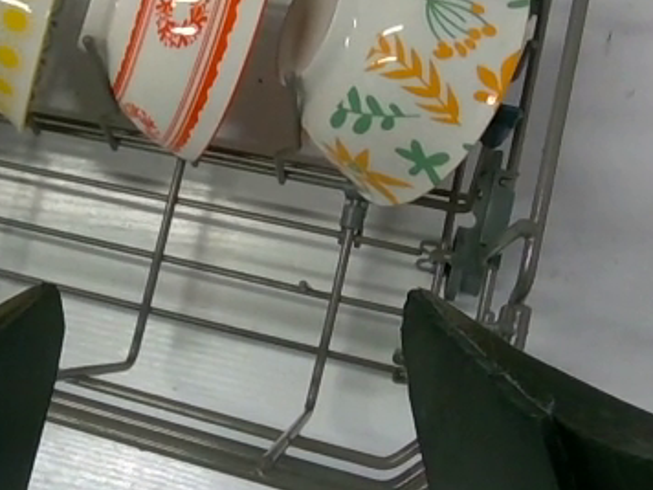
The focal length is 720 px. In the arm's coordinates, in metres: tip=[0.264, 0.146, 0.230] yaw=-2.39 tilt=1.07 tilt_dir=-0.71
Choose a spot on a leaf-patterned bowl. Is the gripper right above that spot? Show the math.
Leaf-patterned bowl: pixel (413, 54)
Where the gripper would land: (329, 328)
Offset right in the image ≈ 0.042 m
Offset up in the image ≈ 0.091 m
Image right, in the arm's axes = (cos(yaw), sin(yaw)) = (cos(-2.39), sin(-2.39)) = (-0.731, -0.683)
Image up, in the arm's axes = (-sin(yaw), cos(yaw)) = (0.683, -0.731)
Move = offset right · image right + offset up · image up = 0.042 · (-0.731, -0.683) + 0.091 · (0.683, -0.731) = (0.031, -0.095) m
Target = tip + move = (0.264, 0.146) + (0.031, -0.095) = (0.295, 0.051) m
Distance to move = √(0.031² + (-0.095)²) = 0.100 m
Lined up (within 0.02 m)? 0.100 ≥ 0.02, so no
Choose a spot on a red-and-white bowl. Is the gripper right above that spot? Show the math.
Red-and-white bowl: pixel (186, 22)
Where the gripper would land: (329, 328)
Offset right in the image ≈ -0.040 m
Offset up in the image ≈ 0.110 m
Image right, in the arm's axes = (cos(yaw), sin(yaw)) = (cos(-2.39), sin(-2.39)) = (-0.731, -0.683)
Image up, in the arm's axes = (-sin(yaw), cos(yaw)) = (0.683, -0.731)
Move = offset right · image right + offset up · image up = -0.040 · (-0.731, -0.683) + 0.110 · (0.683, -0.731) = (0.104, -0.053) m
Target = tip + move = (0.264, 0.146) + (0.104, -0.053) = (0.368, 0.093) m
Distance to move = √(0.104² + (-0.053)²) = 0.117 m
Lined up (within 0.02 m)? 0.117 ≥ 0.02, so no
